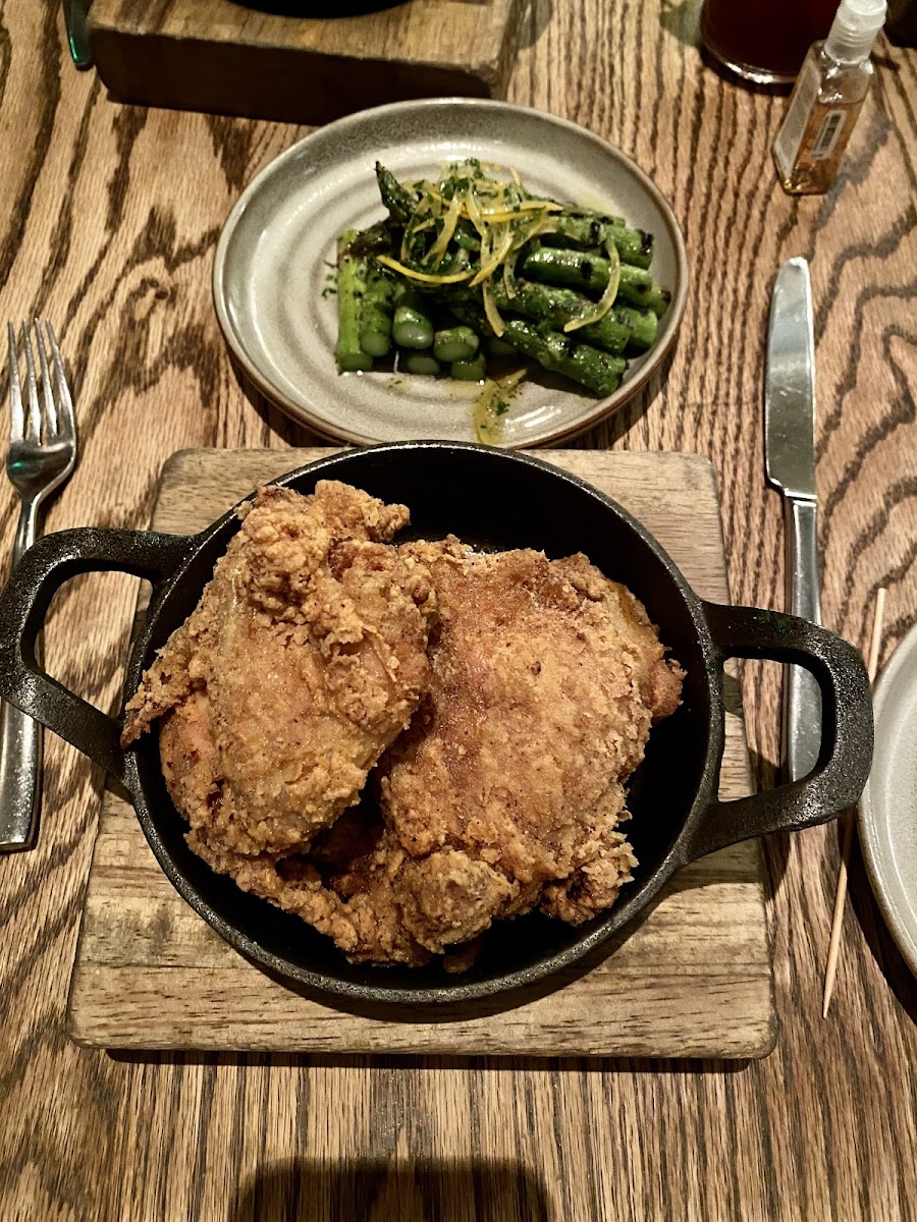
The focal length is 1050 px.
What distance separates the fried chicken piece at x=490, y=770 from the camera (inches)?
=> 11.5 in
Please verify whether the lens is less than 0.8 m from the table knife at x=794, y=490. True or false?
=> true
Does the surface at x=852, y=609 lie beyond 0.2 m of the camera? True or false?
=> true
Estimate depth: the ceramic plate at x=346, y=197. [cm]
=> 46.7 cm
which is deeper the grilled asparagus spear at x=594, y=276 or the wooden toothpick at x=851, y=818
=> the grilled asparagus spear
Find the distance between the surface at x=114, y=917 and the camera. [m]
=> 0.321 m
